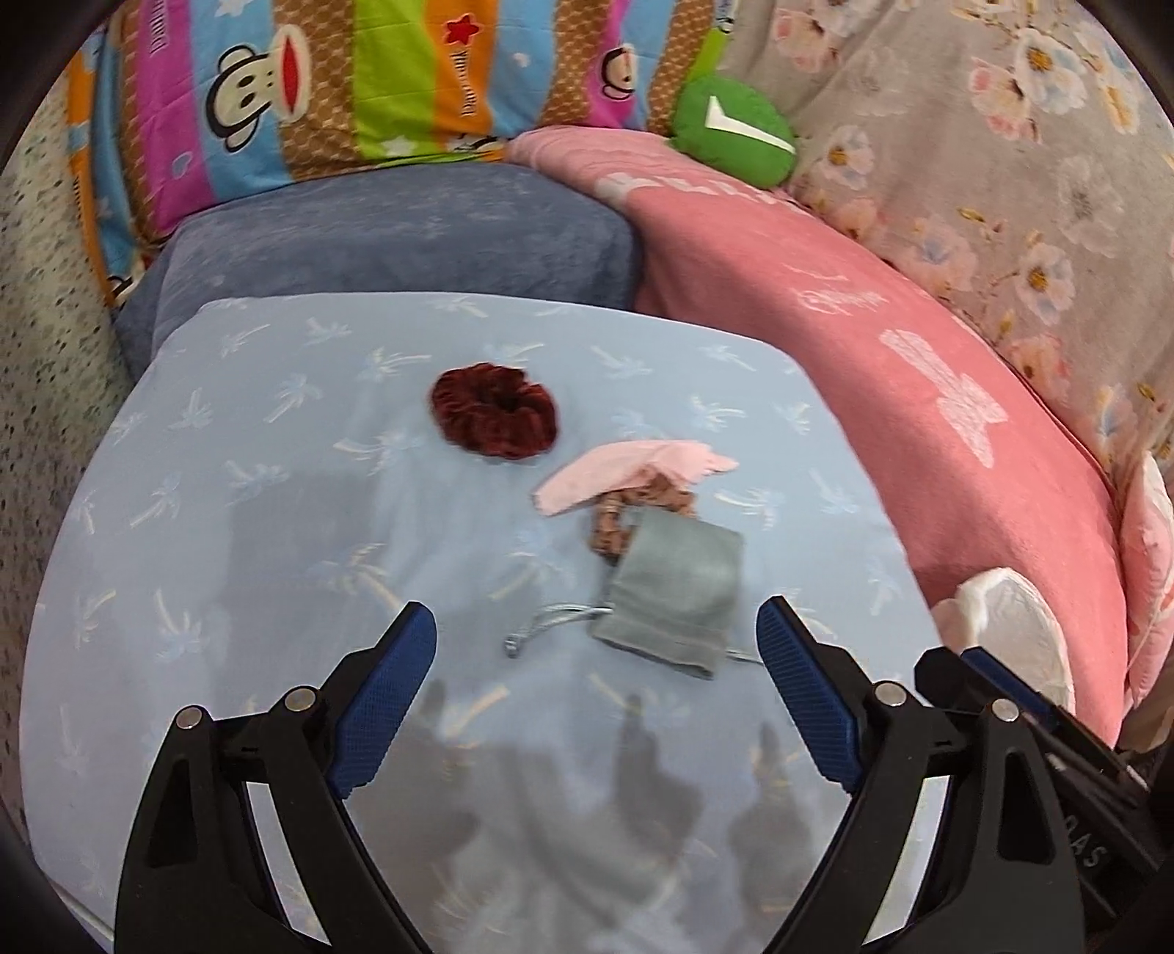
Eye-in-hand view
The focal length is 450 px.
Input: What gripper opening do I need for the maroon scrunchie @ (486, 409)?
Output: 0.082 m
Input: Compute the depth of the maroon scrunchie @ (486, 409) in camera coordinates.
Output: 0.264 m
Input: Is the pink cloth @ (980, 478) nearer the camera than the tan dotted scrunchie @ (609, 534), or is it the reverse?
Output: The tan dotted scrunchie
